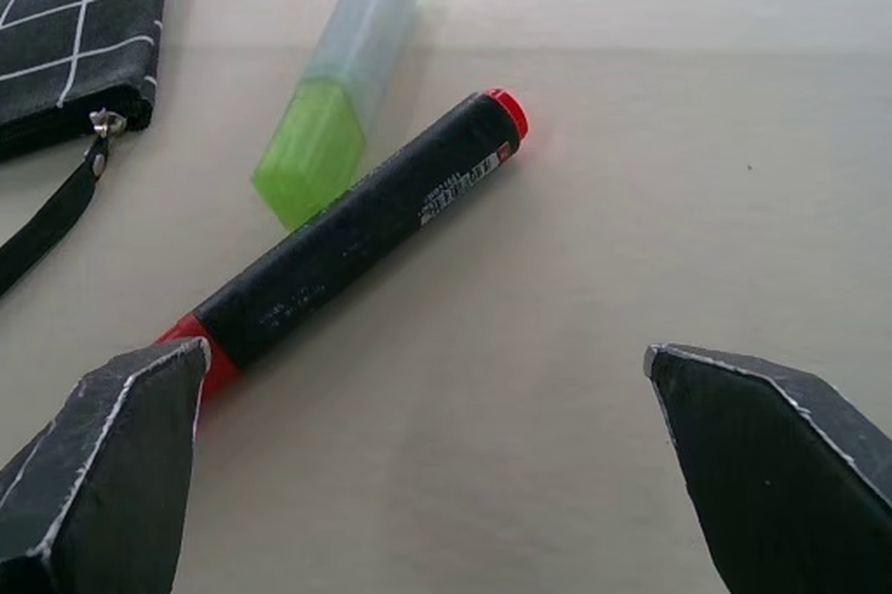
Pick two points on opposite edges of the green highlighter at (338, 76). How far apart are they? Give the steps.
Actual span ≈ 2.3 cm
Edges: (308, 61), (381, 97)
Apparent span = √((381 − 308)² + (97 − 61)²) = 81 px
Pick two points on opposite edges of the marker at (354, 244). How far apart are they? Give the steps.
Actual span ≈ 1.7 cm
Edges: (326, 208), (371, 265)
Apparent span = √((371 − 326)² + (265 − 208)²) = 73 px
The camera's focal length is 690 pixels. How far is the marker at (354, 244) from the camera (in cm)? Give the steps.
Distance = focal length × actual span / apparent span = 690 × 1.7 / 73 = 16.1 cm
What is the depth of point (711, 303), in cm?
13.5
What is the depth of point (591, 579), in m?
0.11
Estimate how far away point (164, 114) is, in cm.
23.3
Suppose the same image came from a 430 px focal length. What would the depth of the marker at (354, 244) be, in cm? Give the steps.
Distance = focal length × actual span / apparent span = 430 × 1.7 / 73 = 10.0 cm
